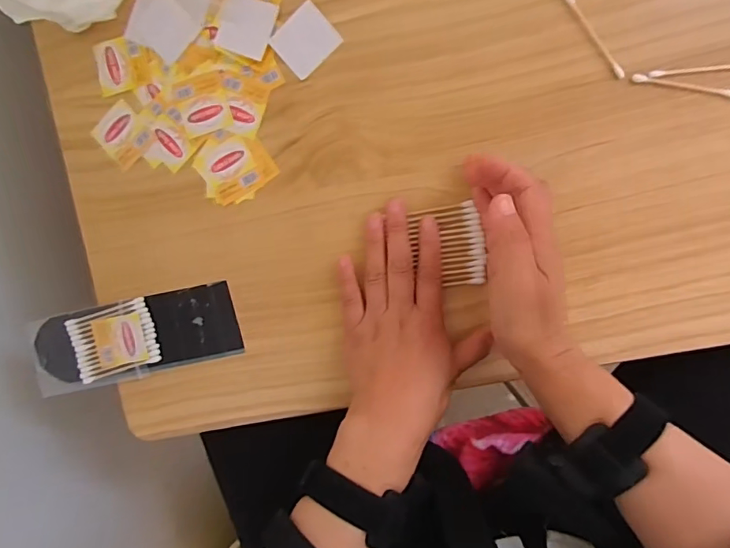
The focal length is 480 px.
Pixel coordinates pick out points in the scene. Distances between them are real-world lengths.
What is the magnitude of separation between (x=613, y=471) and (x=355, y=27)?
13.34 inches

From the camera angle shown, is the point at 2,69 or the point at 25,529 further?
the point at 2,69

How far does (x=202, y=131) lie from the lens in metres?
0.372

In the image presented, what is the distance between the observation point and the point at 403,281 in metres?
0.352

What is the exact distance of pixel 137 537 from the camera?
0.548 m

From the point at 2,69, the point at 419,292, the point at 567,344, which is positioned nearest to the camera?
the point at 567,344

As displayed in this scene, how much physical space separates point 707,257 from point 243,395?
0.359m

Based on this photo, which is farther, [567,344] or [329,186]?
[329,186]

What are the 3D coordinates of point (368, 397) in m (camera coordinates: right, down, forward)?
(0.001, 0.084, 0.323)

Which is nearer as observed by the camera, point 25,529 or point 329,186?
point 329,186

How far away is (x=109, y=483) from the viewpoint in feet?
1.679

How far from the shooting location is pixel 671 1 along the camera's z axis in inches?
13.96

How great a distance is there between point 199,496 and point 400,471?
450 millimetres

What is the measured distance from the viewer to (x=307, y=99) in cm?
36.7

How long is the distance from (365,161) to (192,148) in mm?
136

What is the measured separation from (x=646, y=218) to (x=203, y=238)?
32.5 cm

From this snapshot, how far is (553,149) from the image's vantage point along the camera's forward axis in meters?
0.356

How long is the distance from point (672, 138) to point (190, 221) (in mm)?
354

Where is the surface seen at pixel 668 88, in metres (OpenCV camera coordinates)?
(0.209, -0.128, 0.354)

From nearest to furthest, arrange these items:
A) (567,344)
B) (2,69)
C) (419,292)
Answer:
(567,344) → (419,292) → (2,69)

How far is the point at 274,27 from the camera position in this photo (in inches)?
14.25

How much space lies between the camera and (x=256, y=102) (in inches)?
14.48

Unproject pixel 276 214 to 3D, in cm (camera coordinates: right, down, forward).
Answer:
(-7.0, -4.6, 37.4)
